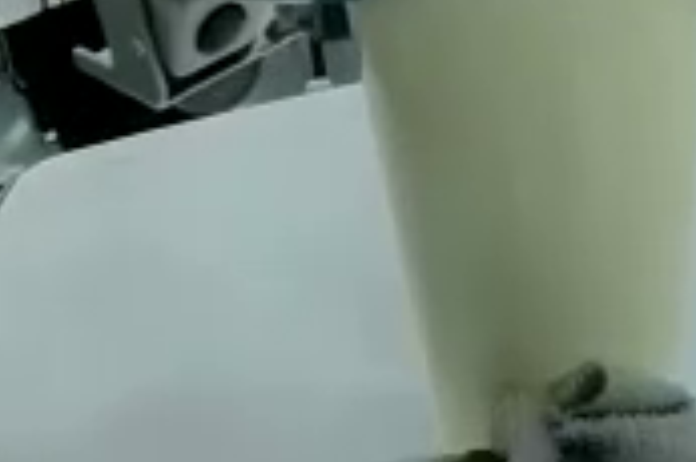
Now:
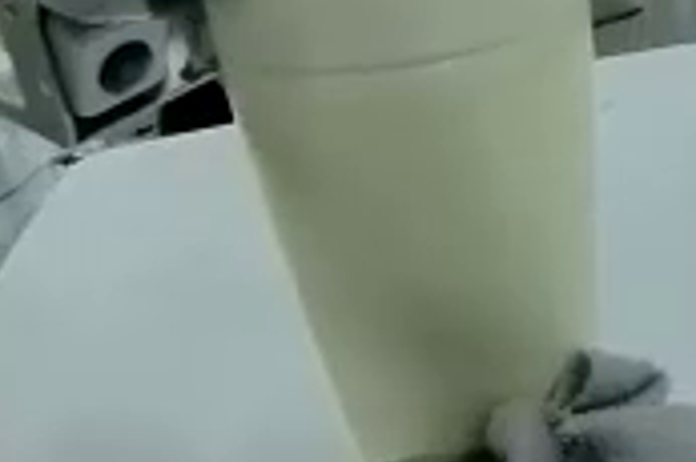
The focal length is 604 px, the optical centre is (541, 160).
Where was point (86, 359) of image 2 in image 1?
[69, 371]
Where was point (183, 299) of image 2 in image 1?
[167, 300]
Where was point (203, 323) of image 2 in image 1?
[194, 322]
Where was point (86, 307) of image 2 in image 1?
[60, 317]
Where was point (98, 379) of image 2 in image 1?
[86, 390]
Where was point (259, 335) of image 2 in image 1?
[258, 328]
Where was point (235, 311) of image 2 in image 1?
[227, 306]
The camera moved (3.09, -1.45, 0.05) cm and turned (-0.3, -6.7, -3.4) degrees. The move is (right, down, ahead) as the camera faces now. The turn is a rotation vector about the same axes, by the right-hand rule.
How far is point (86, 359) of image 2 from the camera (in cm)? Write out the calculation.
In image 1: (69, 371)
Lens distortion: too large to triangulate
Depth by eye ≈ 23.6 cm
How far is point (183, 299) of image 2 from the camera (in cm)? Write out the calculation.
In image 1: (167, 300)
Lens distortion: too large to triangulate
Depth by eye ≈ 27.3 cm
